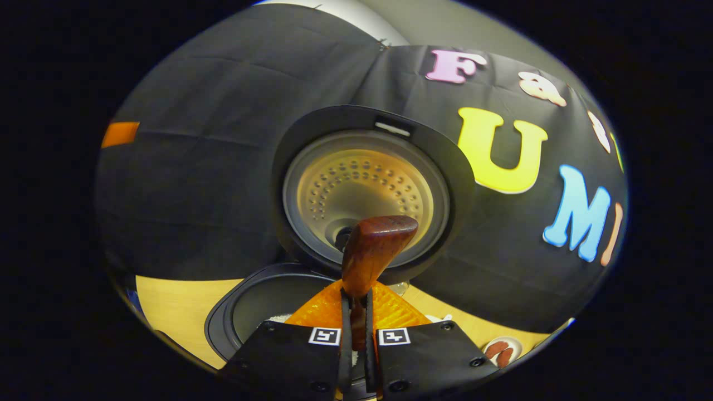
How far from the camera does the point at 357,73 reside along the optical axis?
0.782 m

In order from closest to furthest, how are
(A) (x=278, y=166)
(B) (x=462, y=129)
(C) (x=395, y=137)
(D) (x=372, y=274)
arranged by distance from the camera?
(D) (x=372, y=274)
(C) (x=395, y=137)
(A) (x=278, y=166)
(B) (x=462, y=129)

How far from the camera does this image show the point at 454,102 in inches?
22.12

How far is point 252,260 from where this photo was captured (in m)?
0.742

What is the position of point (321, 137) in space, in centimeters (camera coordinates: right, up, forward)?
(-4.0, 8.1, 18.0)

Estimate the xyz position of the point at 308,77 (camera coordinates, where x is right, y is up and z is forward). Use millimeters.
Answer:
(-238, 684, 624)

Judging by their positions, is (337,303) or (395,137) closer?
(337,303)

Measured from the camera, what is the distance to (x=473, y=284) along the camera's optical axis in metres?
0.483

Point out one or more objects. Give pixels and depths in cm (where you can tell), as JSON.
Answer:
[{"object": "rice cooker", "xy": [278, 301]}, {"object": "wooden spoon", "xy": [372, 253], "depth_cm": 8.4}, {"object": "pale wooden table", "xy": [167, 306]}]

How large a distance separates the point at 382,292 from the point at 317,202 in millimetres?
169

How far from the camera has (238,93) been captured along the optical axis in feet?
1.473

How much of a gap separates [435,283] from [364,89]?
3.541 ft

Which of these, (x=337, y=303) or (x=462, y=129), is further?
(x=462, y=129)

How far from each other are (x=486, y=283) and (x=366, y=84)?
3.866ft

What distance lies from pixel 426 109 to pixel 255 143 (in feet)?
2.396

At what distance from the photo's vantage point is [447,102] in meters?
0.578

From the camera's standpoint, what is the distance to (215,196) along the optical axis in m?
0.551

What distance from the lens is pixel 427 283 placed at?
0.579 meters
